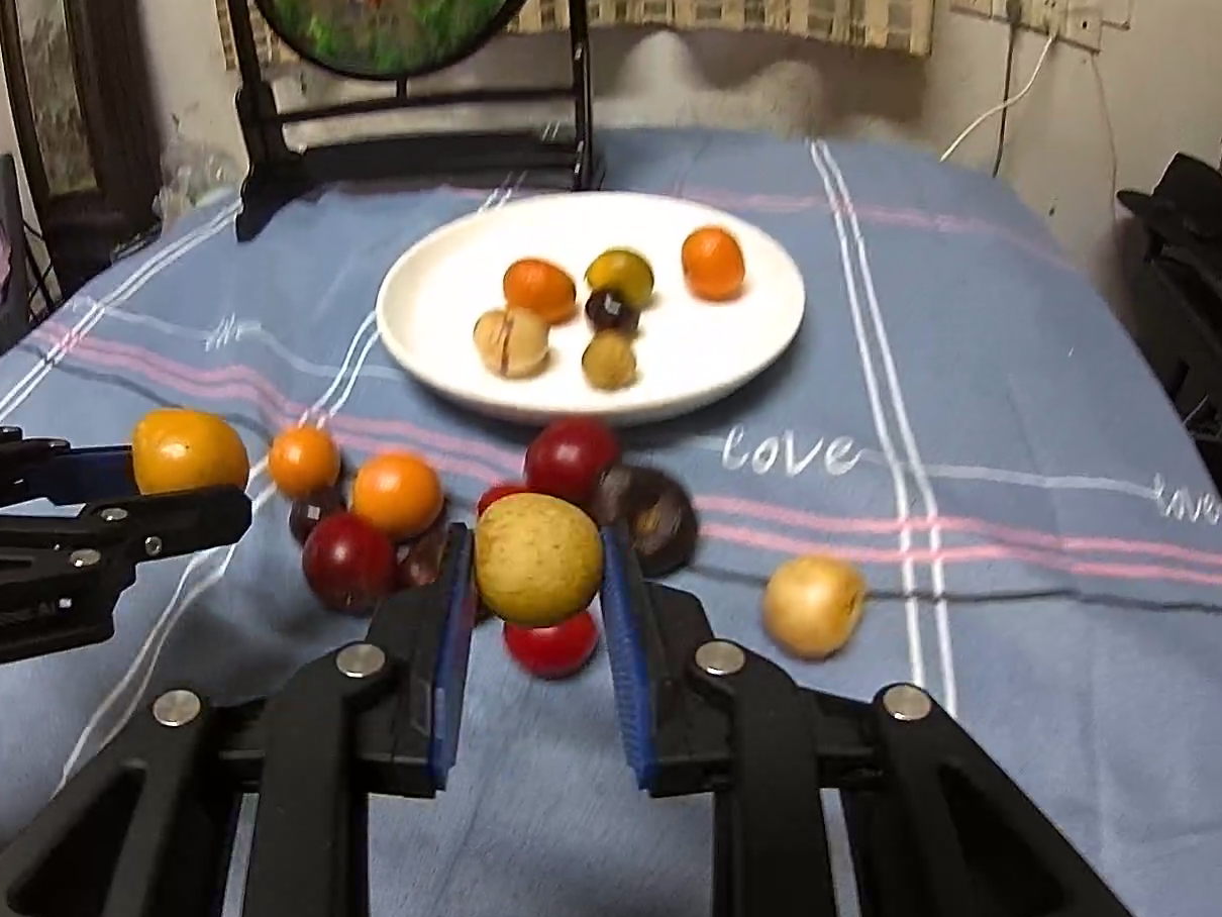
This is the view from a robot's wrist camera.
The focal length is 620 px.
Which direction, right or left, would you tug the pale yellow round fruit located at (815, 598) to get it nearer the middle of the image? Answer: left
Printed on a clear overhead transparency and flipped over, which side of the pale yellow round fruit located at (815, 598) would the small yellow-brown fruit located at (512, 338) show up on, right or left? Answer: right
